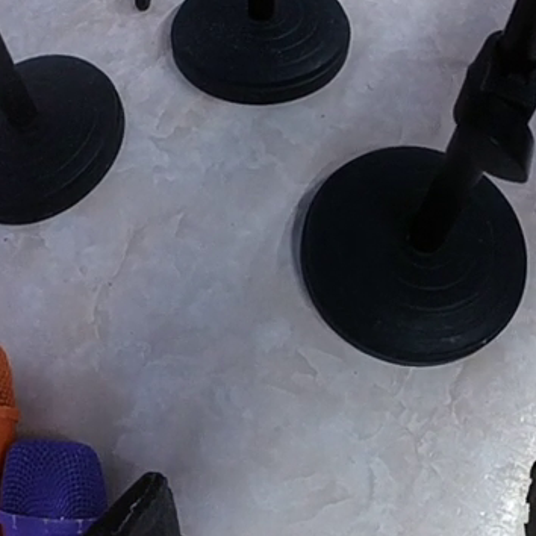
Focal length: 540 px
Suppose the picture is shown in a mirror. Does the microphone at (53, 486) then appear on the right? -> yes
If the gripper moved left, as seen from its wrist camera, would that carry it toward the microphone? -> yes
